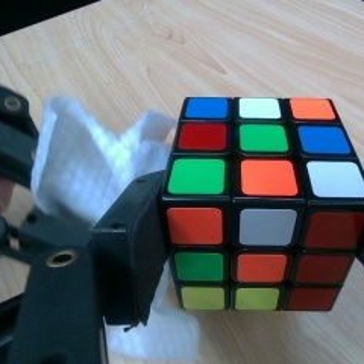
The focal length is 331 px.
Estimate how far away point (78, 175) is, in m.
0.10
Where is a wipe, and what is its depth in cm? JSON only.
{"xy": [90, 160], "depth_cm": 10.5}
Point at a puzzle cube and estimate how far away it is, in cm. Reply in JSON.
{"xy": [264, 199], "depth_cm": 7.5}
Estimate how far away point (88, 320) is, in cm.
4.6
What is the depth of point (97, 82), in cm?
30.7
